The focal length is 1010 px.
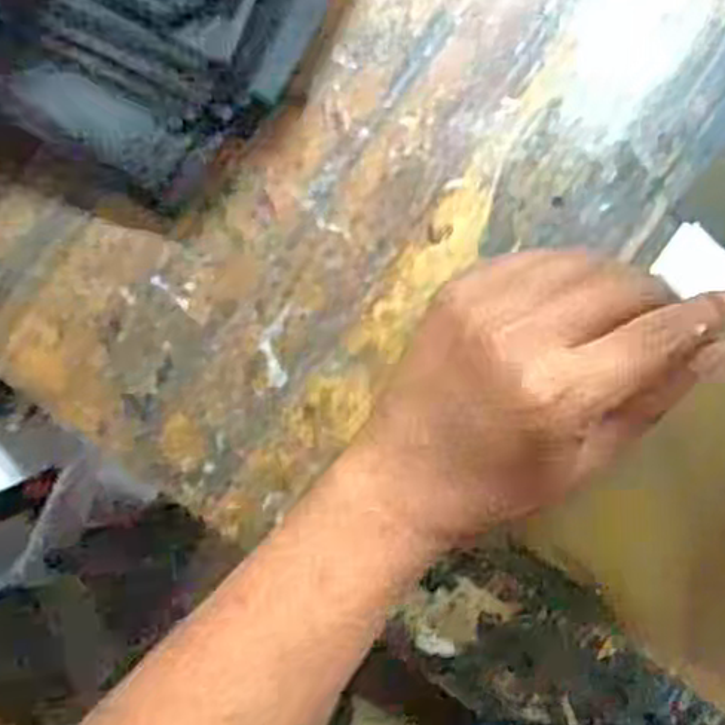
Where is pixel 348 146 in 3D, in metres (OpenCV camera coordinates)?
(-0.002, -0.099, 0.505)

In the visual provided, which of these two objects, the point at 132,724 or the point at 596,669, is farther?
the point at 596,669

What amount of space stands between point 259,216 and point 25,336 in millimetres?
124

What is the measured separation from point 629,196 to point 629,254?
2.7 cm

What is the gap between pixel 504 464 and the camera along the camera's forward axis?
1.150 ft

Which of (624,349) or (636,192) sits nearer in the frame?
(624,349)

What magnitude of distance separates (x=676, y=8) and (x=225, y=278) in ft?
0.813

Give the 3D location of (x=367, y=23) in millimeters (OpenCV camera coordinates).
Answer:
(8, -155, 507)

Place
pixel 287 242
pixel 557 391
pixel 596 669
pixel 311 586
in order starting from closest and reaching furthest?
pixel 557 391, pixel 311 586, pixel 596 669, pixel 287 242

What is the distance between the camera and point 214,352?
506 mm

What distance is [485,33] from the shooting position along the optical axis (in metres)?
0.499

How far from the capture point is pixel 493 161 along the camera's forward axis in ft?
1.620

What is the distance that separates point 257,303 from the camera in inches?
19.85

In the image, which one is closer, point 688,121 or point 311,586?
point 311,586

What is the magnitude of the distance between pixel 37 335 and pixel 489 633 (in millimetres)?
255

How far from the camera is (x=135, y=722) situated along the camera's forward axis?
0.382m

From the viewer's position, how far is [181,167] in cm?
50.4

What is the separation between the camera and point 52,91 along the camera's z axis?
509 mm

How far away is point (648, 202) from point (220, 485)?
24.3cm

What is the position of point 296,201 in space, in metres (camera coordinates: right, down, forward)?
(-0.026, -0.073, 0.506)

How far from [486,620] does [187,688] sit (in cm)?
15.3

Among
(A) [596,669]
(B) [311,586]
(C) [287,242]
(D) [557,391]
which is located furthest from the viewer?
(C) [287,242]

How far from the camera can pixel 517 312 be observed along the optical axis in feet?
1.122
